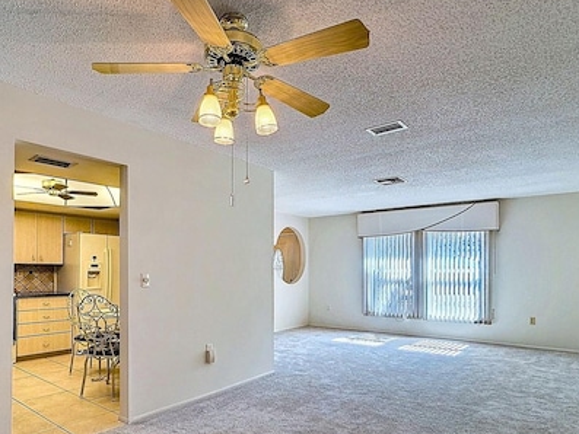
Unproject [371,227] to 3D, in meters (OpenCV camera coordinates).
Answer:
(1.54, 0.26, 8.07)

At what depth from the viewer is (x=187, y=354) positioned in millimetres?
3624

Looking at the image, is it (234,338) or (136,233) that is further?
(234,338)

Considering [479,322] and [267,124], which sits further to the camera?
[479,322]

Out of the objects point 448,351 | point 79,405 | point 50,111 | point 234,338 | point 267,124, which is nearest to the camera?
point 267,124

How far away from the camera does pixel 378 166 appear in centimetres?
483

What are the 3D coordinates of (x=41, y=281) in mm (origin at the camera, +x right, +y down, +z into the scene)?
(-4014, 1067, 6409)

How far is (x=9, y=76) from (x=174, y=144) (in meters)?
1.40

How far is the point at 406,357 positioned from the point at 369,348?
2.40ft

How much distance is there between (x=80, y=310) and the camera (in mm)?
4699

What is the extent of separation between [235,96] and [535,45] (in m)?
1.57

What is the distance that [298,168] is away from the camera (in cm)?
481

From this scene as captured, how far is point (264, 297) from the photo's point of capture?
463cm

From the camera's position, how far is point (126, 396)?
3106 mm

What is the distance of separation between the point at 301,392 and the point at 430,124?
8.90 feet

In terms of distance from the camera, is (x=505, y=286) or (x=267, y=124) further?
(x=505, y=286)

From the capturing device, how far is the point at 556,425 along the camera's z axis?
316 cm

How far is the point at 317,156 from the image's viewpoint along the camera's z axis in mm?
4366

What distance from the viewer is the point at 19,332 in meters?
5.34

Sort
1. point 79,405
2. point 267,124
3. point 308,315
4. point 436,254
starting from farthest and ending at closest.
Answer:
point 308,315, point 436,254, point 79,405, point 267,124

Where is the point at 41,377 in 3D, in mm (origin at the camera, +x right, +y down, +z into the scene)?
(-2882, 1874, 4461)

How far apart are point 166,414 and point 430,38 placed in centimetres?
327

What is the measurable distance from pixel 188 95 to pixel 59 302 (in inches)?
179
